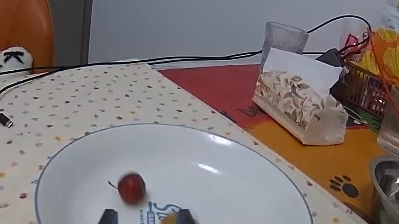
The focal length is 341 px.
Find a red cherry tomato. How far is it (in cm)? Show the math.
Location: (131, 187)
Endpoints: (124, 174), (140, 204)
Span in the image = √((140 - 124)² + (204 - 174)²) = 34 px
Real span ≈ 2.8 cm
Distance = focal length · real span / span in the image = 341 · 2.8 / 34 = 28.1 cm
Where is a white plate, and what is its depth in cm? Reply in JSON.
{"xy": [244, 179], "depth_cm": 29.7}
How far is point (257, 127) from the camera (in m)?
0.45
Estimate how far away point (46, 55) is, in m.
0.74
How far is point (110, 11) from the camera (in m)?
1.58
